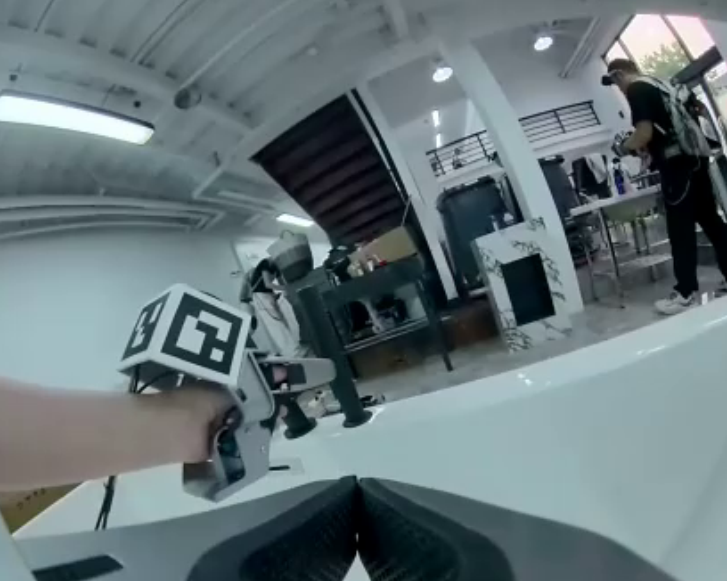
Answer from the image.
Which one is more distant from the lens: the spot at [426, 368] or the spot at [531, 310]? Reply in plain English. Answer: The spot at [426, 368] is further.
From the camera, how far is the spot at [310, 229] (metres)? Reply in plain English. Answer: Its depth is about 7.56 metres.
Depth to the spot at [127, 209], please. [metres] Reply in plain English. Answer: I'd estimate 3.38 metres.
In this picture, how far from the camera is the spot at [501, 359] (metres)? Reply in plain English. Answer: Depth: 2.52 metres.
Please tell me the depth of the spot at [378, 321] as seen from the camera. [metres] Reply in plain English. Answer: 3.46 metres or so.
